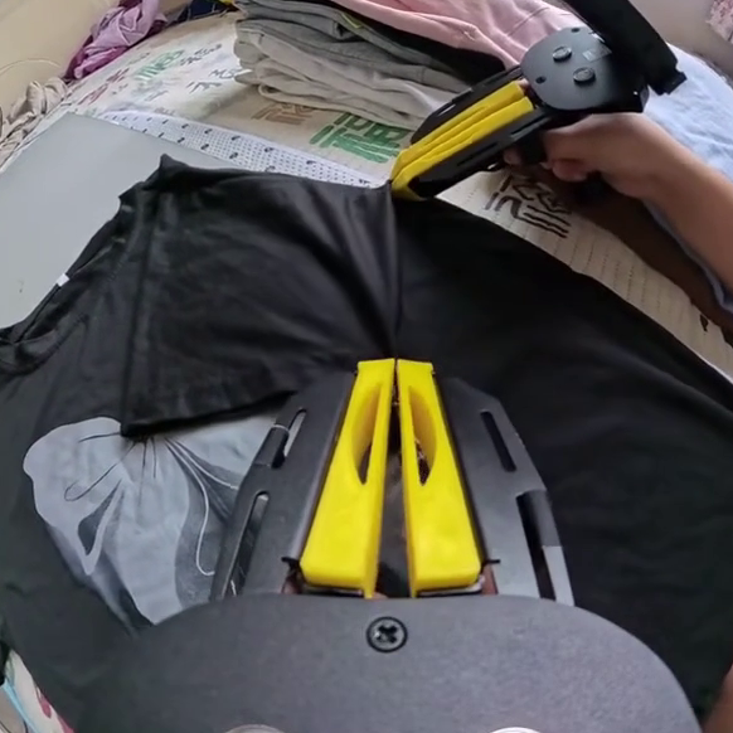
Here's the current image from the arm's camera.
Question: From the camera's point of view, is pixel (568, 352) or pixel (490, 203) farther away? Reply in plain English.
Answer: Pixel (490, 203) is the more distant one.

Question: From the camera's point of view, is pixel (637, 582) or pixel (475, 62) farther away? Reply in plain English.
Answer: Pixel (475, 62) is the more distant one.

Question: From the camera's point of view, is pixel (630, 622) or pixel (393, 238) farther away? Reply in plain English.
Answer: Pixel (393, 238) is the more distant one.

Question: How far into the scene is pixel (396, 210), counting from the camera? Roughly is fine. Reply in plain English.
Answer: I'd say 10 inches.

